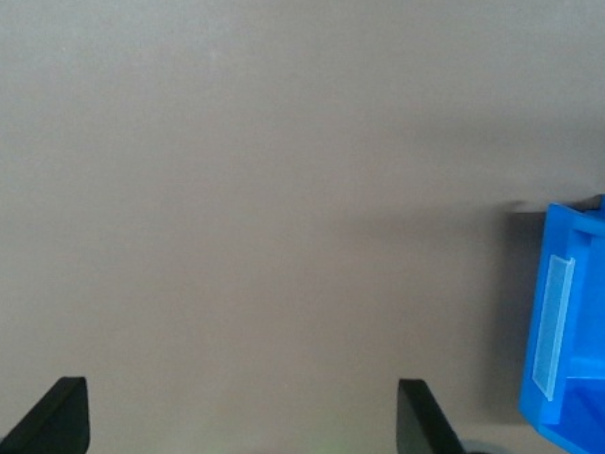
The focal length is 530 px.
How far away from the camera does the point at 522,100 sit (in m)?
0.53

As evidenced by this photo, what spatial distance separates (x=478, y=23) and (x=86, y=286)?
1.695 ft

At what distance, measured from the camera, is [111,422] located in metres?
0.67

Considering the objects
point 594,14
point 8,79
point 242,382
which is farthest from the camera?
point 242,382

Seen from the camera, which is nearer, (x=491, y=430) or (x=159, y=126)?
(x=159, y=126)

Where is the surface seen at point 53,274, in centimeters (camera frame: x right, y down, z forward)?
(-29.8, 5.7, 61.3)

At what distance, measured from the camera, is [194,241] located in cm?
59.3

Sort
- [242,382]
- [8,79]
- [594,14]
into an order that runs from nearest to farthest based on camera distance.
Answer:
[594,14], [8,79], [242,382]

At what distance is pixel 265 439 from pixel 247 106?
1.369 ft

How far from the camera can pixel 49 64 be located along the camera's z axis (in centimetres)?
53.8

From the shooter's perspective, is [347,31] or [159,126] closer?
[347,31]

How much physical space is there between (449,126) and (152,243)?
13.72 inches

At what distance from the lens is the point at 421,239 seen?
582 mm

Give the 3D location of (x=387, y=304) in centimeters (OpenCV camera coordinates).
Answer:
(9.6, 8.8, 60.7)

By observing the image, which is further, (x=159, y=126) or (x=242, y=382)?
(x=242, y=382)

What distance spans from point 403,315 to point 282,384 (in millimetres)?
170

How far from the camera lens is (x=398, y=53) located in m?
0.52

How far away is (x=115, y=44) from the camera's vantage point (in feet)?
1.74

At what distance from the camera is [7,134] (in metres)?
0.56

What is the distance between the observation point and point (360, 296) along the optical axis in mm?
605

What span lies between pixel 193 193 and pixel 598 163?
1.399ft

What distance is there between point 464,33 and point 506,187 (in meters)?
0.17

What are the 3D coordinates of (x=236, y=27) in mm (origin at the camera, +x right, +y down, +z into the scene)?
(-67, -201, 521)
